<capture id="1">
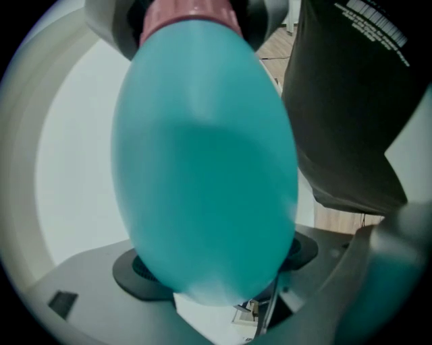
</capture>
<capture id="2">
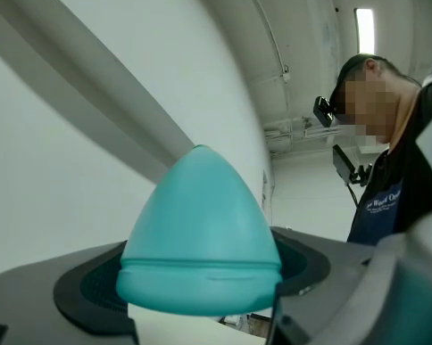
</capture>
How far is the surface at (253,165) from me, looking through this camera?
The camera is 53.0 in from the surface at (253,165).
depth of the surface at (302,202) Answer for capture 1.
Maybe 11.5 in.
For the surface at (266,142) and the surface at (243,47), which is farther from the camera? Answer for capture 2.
The more distant is the surface at (266,142).
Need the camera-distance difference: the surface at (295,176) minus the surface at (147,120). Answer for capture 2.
81.1 in farther.
